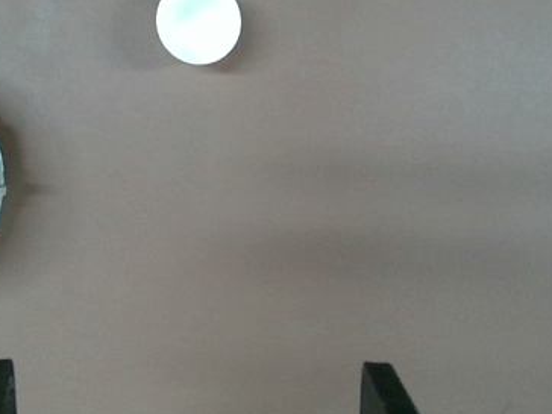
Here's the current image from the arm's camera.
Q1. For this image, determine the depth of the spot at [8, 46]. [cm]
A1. 57.5 cm

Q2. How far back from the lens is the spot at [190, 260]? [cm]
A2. 64.1 cm

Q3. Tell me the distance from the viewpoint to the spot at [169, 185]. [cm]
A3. 62.4 cm

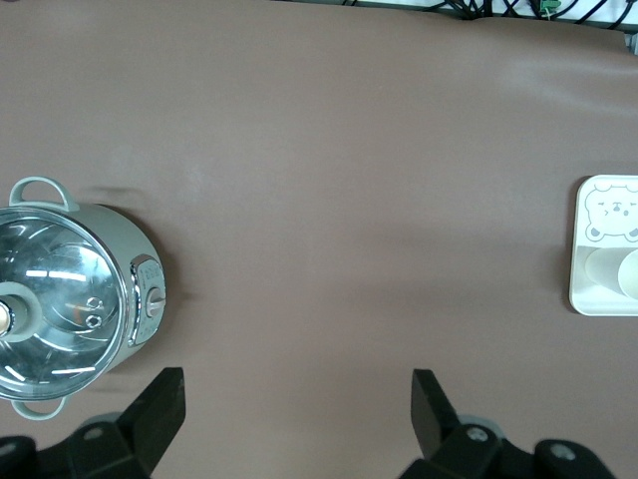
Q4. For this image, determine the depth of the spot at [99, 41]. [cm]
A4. 56.5 cm

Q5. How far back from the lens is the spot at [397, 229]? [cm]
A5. 60.0 cm

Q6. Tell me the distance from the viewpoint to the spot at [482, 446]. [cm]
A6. 9.9 cm

